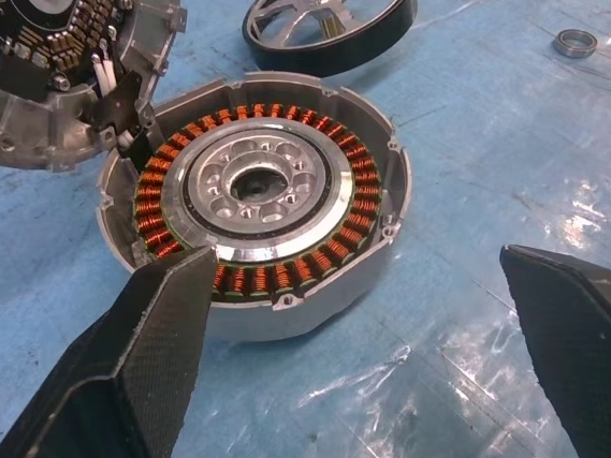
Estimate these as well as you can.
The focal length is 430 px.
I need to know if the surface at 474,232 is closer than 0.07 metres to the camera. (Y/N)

N

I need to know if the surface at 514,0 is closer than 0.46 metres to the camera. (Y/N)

Y

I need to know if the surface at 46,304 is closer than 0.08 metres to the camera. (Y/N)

N

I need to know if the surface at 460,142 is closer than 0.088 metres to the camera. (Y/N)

N

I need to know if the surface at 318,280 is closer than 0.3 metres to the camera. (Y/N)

Y

